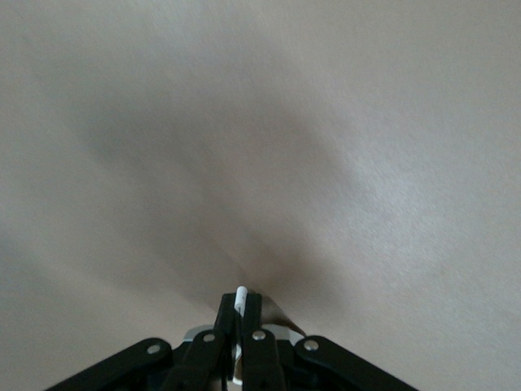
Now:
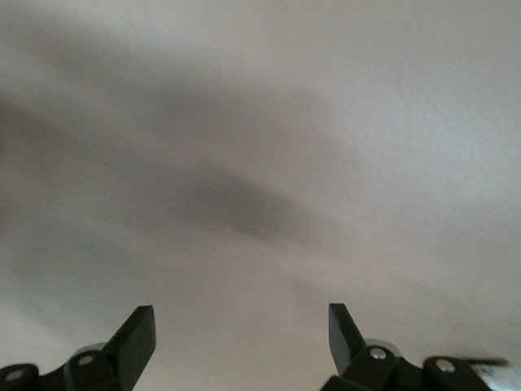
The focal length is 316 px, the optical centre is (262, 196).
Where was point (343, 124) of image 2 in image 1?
[263, 15]
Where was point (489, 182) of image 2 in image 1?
[427, 178]
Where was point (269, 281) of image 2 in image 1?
[80, 215]
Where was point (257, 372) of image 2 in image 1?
[17, 352]
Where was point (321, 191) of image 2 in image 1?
[198, 104]
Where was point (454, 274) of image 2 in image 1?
[338, 297]
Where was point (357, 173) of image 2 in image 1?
[257, 97]
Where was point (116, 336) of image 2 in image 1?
on the gripper
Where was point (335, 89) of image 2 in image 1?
out of view
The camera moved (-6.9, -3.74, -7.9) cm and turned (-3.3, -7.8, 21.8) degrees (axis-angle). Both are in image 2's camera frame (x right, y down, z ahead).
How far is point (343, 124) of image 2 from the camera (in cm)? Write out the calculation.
In image 1: (263, 15)
Lens distortion: small
With the camera's turn undone = (263, 15) rotated by (3.3, 7.8, -21.8) degrees = (233, -4)
Disparity in y = -4 - 124 = -128 px
Pixels from centre = -4 - 196 = -200 px
Depth = (focal length * move down - pixels from centre * move ahead) / disparity = (316 * (-3.74) - (-200) * (-7.9)) / (-128) = (-1181.84 - 1580) / (-128) = -2761.84 / (-128) = 21.6 cm
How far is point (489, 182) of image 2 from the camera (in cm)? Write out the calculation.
In image 1: (427, 178)
Lens distortion: small
With the camera's turn undone = (427, 178) rotated by (3.3, 7.8, -21.8) degrees = (463, 83)
Disparity in y = 83 - 182 = -99 px
Pixels from centre = 83 - 196 = -113 px
Depth = (focal length * move down - pixels from centre * move ahead) / disparity = (316 * (-3.74) - (-113) * (-7.9)) / (-99) = (-1181.84 - 892.7) / (-99) = -2074.54 / (-99) = 21.0 cm
